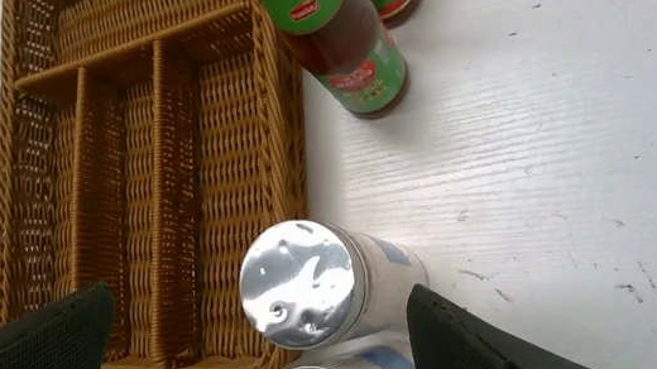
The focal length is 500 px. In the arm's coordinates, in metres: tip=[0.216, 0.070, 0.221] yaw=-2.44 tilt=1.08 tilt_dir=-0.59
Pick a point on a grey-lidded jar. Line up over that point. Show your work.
Grey-lidded jar: at (322, 284)
Spot straight below the gripper: (338, 296)
Error right in the picture ≈ -0.006 m
Error up in the picture ≈ 0.005 m
Picture right, in the arm's axes = (cos(yaw), sin(yaw)) = (cos(-2.44), sin(-2.44)) = (-0.764, -0.645)
Picture up, in the arm's axes = (-sin(yaw), cos(yaw)) = (0.645, -0.764)
Move = error right * picture right + error up * picture up = -0.006 * (-0.764, -0.645) + 0.005 * (0.645, -0.764) = (0.008, 0.000) m
Goal = tip + move = (0.216, 0.070) + (0.008, 0.000) = (0.224, 0.070) m
Distance to move = sqrt(0.008^2 + 0.000^2) = 0.008 m
Lined up to begin with (within 0.02 m)? 0.008 < 0.02, so yes
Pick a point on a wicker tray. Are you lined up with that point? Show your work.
Wicker tray: at (125, 63)
Spot straight below the gripper: (338, 296)
Error right in the picture ≈ -0.227 m
Error up in the picture ≈ 0.200 m
Picture right, in the arm's axes = (cos(yaw), sin(yaw)) = (cos(-2.44), sin(-2.44)) = (-0.764, -0.645)
Picture up, in the arm's axes = (-sin(yaw), cos(yaw)) = (0.645, -0.764)
Move = error right * picture right + error up * picture up = -0.227 * (-0.764, -0.645) + 0.200 * (0.645, -0.764) = (0.302, -0.006) m
Goal = tip + move = (0.216, 0.070) + (0.302, -0.006) = (0.518, 0.064) m
Distance to move = sqrt(0.302^2 + (-0.006)^2) = 0.302 m
Lined up (within 0.02 m)? 0.302 >= 0.02, so no
